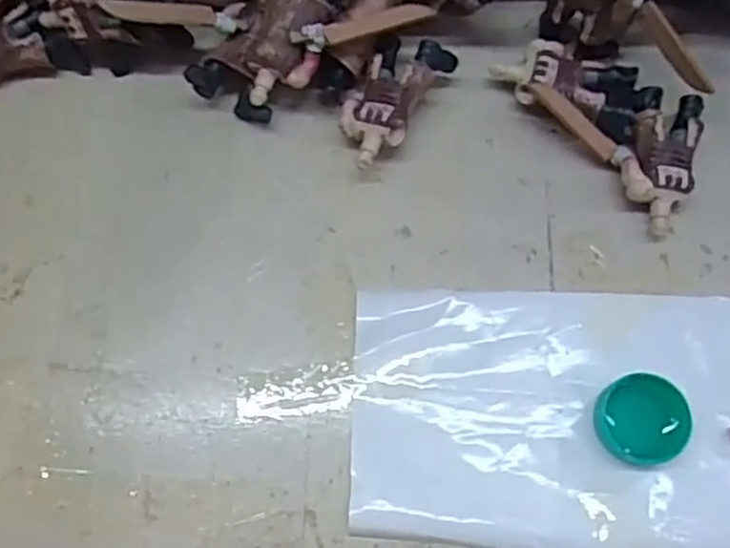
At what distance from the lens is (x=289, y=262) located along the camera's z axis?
0.289m

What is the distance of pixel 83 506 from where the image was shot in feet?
0.855

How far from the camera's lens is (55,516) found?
0.259 meters

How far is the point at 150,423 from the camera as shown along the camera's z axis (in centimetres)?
26.9

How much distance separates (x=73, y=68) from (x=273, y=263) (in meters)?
0.129

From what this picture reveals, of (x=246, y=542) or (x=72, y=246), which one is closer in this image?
(x=246, y=542)

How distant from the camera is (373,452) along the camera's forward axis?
0.262 m

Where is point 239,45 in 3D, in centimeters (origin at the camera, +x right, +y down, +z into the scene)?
(-5.3, -9.7, 29.8)

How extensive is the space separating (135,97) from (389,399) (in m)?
0.174

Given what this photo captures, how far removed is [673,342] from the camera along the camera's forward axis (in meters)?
0.279

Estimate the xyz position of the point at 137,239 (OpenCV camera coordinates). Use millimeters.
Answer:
(-95, -15, 294)

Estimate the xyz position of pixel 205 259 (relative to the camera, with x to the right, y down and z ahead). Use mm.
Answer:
(-66, -6, 290)

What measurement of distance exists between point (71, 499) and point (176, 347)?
0.221 ft

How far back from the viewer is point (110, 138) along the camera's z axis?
1.006 ft

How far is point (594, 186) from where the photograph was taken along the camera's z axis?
11.72 inches

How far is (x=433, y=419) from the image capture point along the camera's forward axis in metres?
0.270

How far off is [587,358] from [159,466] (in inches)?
6.66

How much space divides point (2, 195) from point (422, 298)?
18.4cm

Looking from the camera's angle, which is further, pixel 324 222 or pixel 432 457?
pixel 324 222

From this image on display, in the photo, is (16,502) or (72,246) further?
(72,246)
